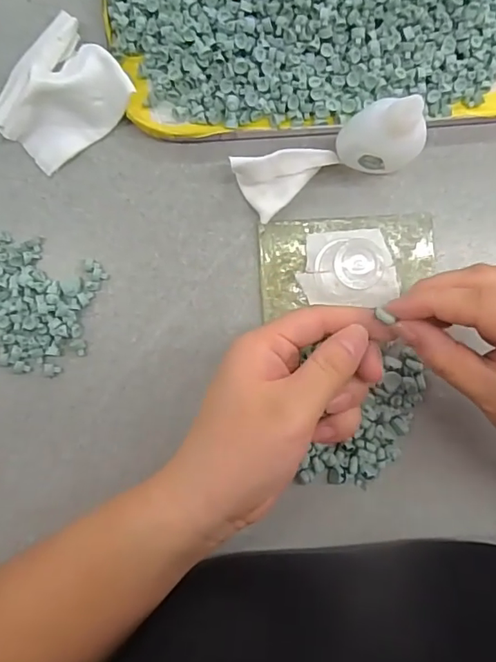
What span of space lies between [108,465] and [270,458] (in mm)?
129

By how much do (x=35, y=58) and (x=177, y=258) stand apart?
0.141 meters

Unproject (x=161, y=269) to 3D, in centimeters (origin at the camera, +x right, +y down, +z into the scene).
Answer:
(-5.2, -3.7, 30.7)

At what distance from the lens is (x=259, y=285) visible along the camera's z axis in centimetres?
30.8

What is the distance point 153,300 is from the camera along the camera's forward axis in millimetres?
307

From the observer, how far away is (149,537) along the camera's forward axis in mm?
225

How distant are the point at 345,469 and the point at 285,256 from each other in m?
0.132

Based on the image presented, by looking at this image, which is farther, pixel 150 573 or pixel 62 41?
pixel 62 41

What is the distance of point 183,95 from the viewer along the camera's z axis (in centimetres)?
29.7

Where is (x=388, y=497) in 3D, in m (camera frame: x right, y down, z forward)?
(0.087, 0.102, 0.316)

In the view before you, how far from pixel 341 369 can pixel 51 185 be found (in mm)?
205

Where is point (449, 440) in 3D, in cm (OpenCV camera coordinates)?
(12.5, 6.7, 31.4)

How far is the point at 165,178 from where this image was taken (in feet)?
1.009

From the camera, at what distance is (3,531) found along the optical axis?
31.0cm

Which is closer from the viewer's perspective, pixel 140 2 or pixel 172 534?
pixel 172 534

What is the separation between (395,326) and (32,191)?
0.736 ft

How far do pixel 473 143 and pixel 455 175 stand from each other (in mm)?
23

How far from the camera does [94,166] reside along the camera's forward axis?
0.305 metres

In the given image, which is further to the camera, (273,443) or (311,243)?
(311,243)

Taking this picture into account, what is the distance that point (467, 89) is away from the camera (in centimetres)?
29.9

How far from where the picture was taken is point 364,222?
11.93 inches
